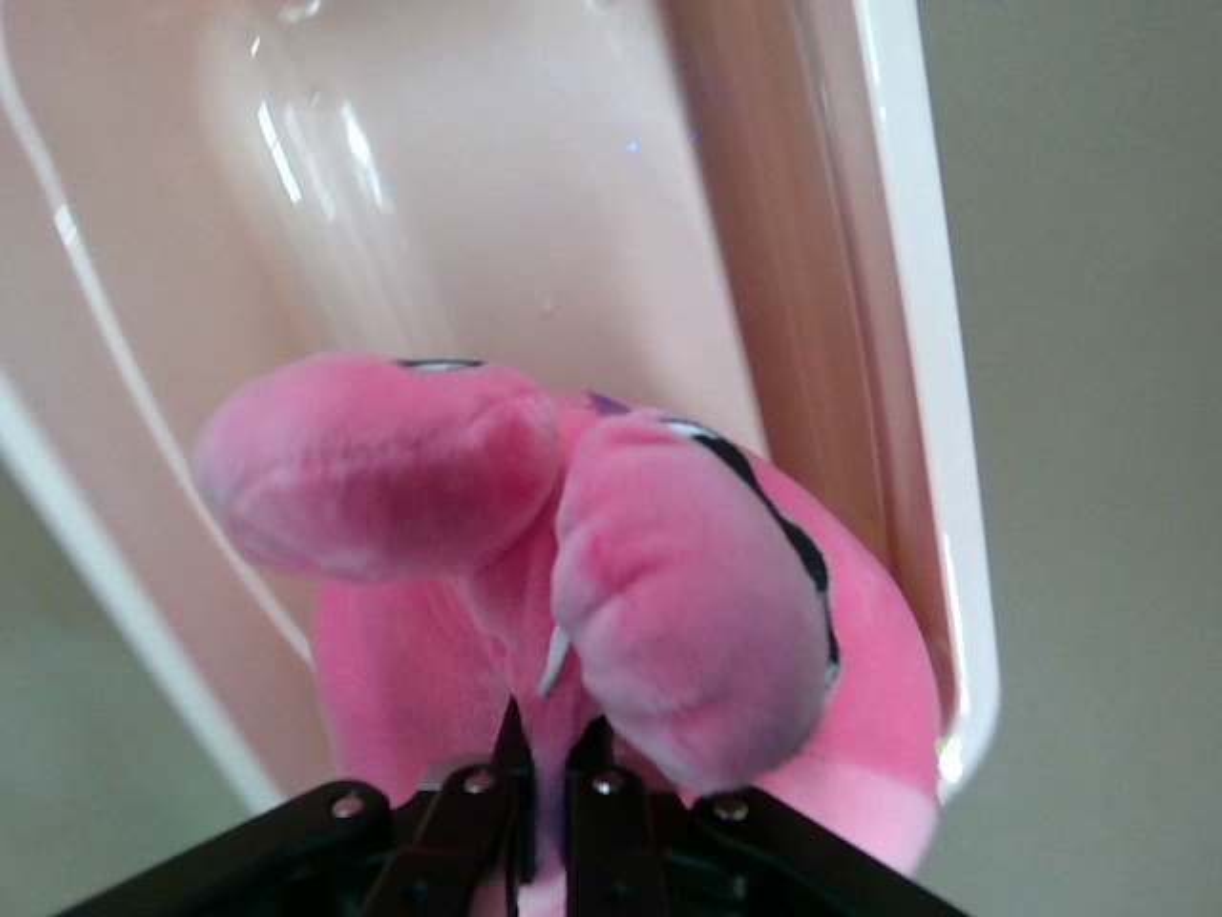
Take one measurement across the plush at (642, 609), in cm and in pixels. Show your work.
True size ~ 12.9 cm
Edges: (313, 646), (894, 582)
Size in the image = sqrt((894 - 313)**2 + (646 - 582)**2) = 585 px
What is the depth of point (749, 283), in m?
0.294
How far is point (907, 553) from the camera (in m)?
0.213
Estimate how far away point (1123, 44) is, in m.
0.264
